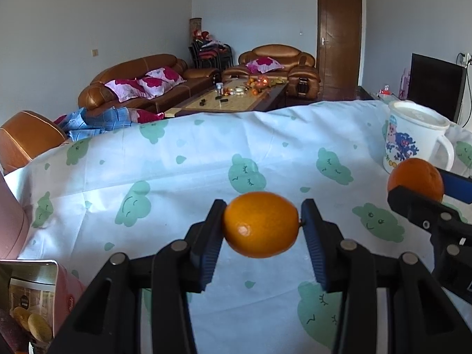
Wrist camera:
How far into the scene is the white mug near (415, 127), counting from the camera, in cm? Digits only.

21.4

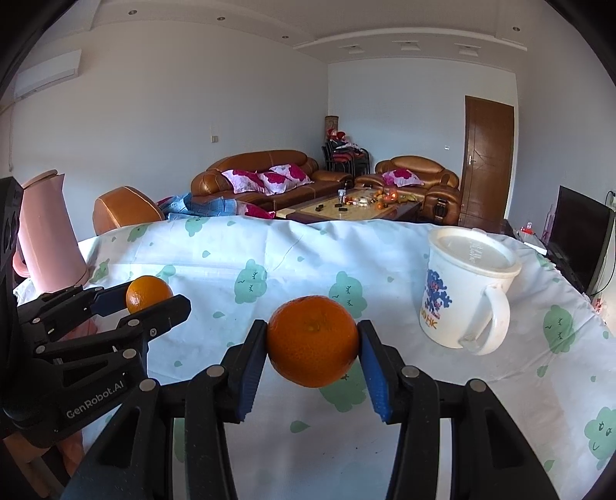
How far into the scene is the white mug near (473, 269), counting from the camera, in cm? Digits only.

14.8

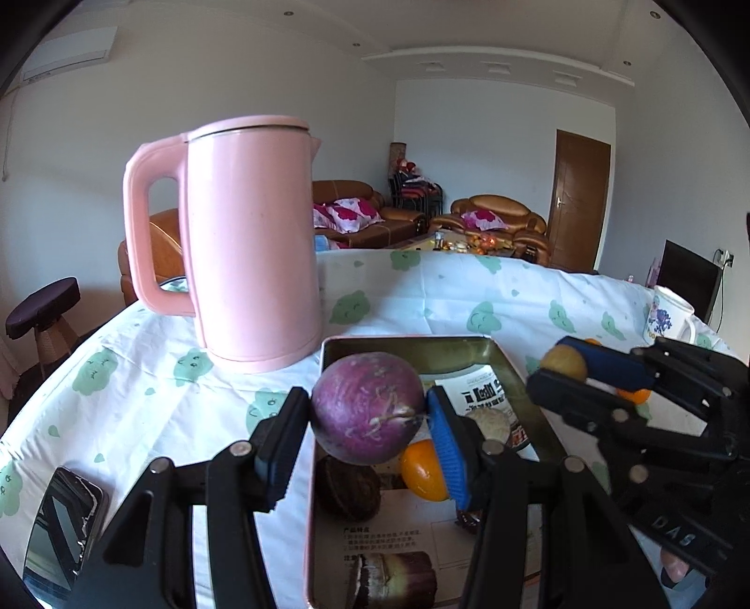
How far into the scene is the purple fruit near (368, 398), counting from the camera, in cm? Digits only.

9.9

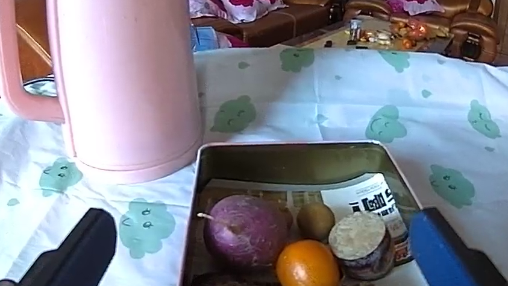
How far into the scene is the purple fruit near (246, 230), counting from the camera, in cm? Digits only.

20.2

